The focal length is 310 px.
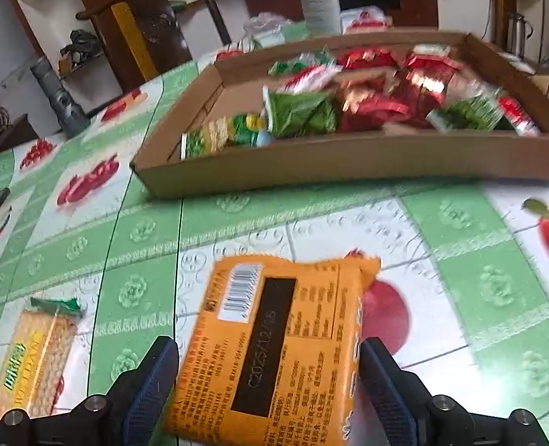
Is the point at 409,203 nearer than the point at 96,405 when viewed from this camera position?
No

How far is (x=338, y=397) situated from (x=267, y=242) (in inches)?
3.83

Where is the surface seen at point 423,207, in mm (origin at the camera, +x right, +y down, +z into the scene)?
(86, -11, 164)

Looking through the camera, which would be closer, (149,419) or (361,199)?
(149,419)

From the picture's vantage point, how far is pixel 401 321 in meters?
0.124

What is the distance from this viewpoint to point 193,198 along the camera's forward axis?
0.701 ft

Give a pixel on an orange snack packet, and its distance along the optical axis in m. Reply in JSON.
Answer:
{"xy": [272, 360], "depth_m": 0.108}

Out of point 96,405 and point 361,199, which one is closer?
point 96,405

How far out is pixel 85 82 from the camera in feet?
3.783

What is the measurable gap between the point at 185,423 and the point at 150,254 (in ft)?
0.381

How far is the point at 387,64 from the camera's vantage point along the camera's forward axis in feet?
0.865

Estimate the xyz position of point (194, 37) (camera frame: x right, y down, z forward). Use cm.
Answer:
(-36.4, -88.8, 122.9)

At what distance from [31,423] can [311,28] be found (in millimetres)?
432

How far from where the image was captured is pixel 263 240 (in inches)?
6.85

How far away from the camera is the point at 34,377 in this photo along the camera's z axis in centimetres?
11.9

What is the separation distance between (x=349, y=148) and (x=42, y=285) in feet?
0.813

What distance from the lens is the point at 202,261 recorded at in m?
0.173

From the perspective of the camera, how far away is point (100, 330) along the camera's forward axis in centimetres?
15.5
